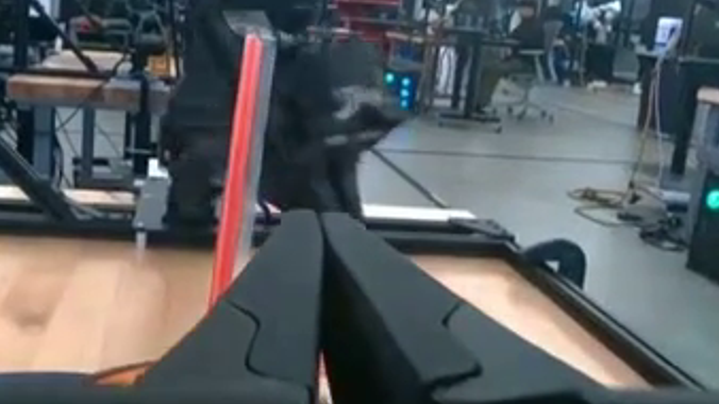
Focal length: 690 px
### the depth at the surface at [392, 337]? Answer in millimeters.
69 mm, roughly.

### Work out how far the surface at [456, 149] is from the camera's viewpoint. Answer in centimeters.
Maybe 554.0 cm.

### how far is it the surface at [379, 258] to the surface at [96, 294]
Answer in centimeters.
Just about 56.6 cm.

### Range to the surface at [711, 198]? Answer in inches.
Its depth is about 153.3 in.

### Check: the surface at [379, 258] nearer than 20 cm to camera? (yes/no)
yes

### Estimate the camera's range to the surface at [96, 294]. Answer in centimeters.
59.6 cm from the camera.

